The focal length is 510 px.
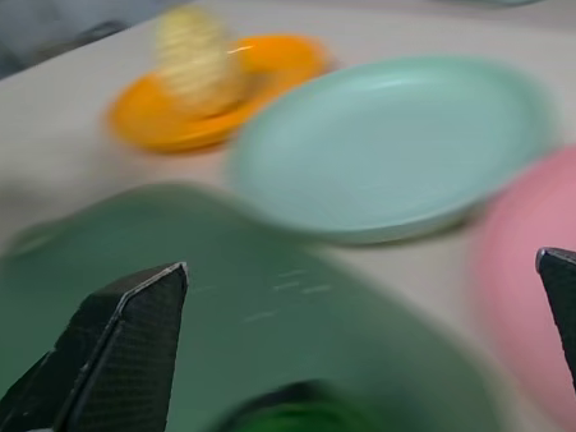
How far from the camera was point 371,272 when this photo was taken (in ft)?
0.795

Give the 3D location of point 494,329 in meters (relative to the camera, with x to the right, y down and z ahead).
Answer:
(0.081, 0.044, 0.190)

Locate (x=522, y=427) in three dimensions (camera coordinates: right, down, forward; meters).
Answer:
(0.081, 0.072, 0.164)

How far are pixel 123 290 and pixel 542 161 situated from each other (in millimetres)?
234

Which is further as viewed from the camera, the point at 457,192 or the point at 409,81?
the point at 409,81

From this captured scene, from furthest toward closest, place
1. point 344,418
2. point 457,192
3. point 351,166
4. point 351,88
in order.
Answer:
point 351,88, point 351,166, point 457,192, point 344,418

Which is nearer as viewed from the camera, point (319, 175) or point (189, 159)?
point (319, 175)

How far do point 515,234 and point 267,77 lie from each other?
12.20 inches

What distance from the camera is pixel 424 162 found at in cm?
29.9

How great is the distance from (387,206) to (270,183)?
0.281 feet

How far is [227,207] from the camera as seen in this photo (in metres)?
0.321

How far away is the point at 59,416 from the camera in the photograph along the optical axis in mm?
56

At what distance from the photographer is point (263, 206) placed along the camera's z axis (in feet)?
0.990

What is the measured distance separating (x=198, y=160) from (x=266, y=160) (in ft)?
0.210

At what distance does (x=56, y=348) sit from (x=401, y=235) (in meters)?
0.199

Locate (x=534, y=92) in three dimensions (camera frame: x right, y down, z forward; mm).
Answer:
(148, -74, 299)

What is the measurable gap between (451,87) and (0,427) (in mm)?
343

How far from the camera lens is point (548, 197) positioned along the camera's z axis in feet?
0.782

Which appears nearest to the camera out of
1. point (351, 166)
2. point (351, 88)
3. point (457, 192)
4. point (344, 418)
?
point (344, 418)

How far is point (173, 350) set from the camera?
0.091 m

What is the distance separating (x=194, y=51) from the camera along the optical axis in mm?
400

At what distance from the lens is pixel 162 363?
3.34 inches

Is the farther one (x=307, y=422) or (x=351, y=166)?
(x=351, y=166)
